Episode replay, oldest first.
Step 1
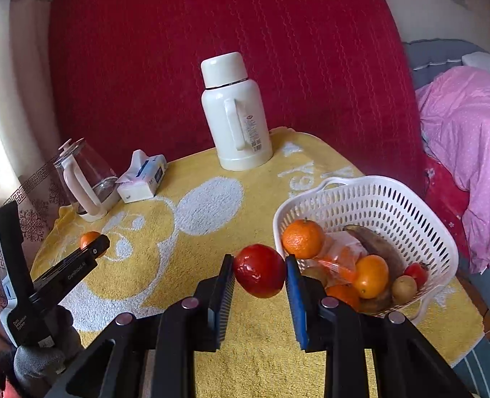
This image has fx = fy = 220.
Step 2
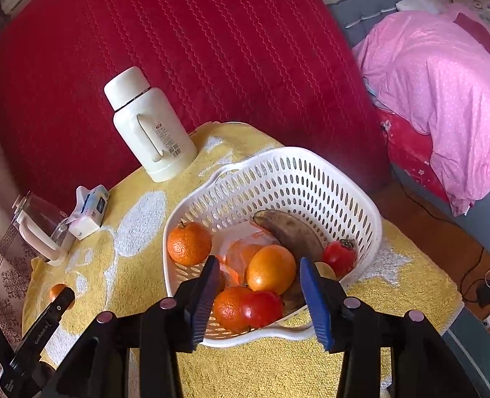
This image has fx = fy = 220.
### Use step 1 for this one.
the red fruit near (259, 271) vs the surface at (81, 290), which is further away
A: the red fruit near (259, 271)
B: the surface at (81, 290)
B

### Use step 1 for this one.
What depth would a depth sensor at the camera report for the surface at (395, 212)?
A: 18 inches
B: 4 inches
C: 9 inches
C

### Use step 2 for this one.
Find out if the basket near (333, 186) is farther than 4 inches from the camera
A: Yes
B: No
A

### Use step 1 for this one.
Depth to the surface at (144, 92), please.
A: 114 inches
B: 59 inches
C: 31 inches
C

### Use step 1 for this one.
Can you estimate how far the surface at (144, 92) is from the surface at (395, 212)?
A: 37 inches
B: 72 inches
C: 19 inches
A

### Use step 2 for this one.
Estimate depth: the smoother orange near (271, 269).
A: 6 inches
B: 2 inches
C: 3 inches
A

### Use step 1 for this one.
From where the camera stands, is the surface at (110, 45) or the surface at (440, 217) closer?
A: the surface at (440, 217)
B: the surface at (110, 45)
B

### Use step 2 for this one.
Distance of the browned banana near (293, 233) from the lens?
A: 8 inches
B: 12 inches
A

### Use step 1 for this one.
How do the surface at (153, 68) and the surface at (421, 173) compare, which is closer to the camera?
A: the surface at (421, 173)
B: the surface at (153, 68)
B

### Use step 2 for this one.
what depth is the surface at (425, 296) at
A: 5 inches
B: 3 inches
A

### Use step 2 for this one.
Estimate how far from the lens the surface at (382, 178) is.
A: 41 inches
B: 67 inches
A

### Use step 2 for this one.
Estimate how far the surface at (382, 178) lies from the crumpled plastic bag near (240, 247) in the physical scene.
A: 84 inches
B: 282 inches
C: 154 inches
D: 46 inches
D

